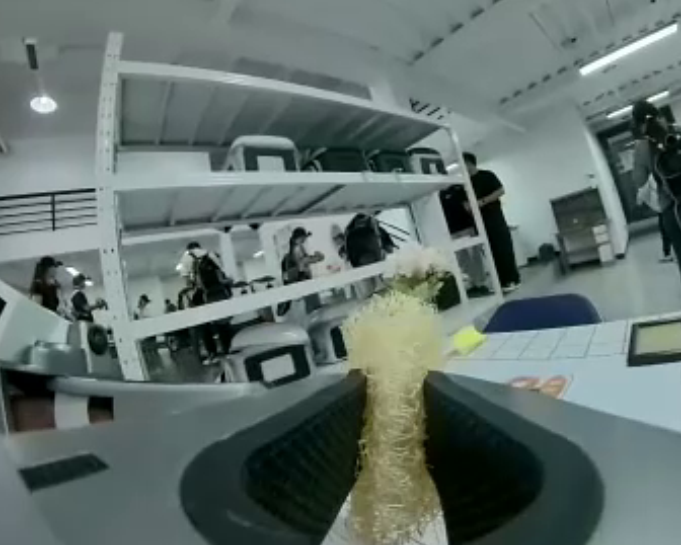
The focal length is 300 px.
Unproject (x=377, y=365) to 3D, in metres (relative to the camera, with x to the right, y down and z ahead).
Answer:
(0.013, 0.034, 0.109)

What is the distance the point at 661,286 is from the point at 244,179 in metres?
3.649

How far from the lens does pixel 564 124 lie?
11.731ft

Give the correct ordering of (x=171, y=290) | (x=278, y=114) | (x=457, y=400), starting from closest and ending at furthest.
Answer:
(x=457, y=400) → (x=278, y=114) → (x=171, y=290)

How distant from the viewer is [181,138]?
1.412 m

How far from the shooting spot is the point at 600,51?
7.644ft

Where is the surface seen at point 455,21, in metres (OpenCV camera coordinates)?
(0.953, -2.231, 2.036)

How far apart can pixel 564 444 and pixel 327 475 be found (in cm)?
7.0

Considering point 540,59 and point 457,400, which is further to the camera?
point 540,59

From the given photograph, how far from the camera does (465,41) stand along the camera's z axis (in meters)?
2.143

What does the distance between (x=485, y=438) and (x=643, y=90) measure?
18.701 feet

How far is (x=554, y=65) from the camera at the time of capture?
2.730m

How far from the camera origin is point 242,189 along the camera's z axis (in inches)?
45.72

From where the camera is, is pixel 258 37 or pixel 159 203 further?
pixel 258 37

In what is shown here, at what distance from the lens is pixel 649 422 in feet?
0.761

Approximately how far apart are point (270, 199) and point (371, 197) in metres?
0.650

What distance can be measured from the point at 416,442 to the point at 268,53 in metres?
2.538

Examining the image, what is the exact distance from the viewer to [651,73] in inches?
94.74

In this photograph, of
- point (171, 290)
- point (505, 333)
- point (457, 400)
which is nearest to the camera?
point (457, 400)

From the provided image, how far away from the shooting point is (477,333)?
722 millimetres

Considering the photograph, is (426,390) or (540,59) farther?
(540,59)

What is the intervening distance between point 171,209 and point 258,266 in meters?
4.635

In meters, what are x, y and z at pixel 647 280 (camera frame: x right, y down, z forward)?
(3.277, 0.219, 2.342)
